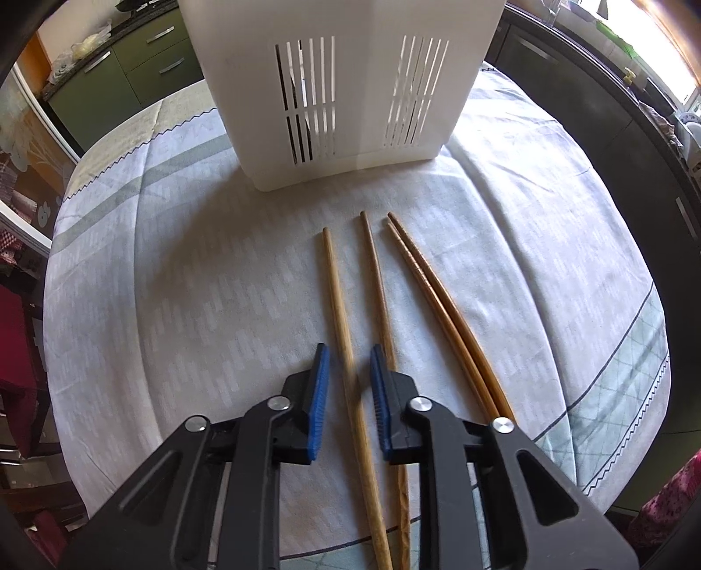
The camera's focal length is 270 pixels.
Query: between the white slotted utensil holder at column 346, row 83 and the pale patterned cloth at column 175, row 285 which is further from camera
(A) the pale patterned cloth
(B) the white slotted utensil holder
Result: (A)
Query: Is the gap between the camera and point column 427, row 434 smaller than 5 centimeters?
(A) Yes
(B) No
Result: (B)
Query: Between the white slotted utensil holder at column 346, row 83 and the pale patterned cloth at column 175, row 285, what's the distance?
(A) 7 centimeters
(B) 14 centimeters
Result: (B)
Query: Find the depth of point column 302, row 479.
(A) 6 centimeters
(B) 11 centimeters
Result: (B)
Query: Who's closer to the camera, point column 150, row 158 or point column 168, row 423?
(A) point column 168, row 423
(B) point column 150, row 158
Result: (A)
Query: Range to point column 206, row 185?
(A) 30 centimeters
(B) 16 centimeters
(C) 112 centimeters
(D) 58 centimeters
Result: (B)
